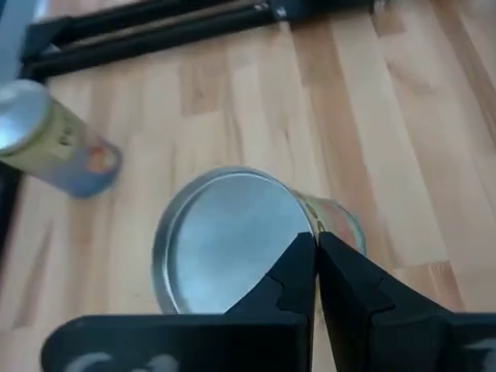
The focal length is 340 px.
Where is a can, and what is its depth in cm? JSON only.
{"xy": [23, 128], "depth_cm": 25.3}
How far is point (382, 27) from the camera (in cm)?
35.6
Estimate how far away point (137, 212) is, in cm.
31.7
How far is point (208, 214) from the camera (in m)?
0.133
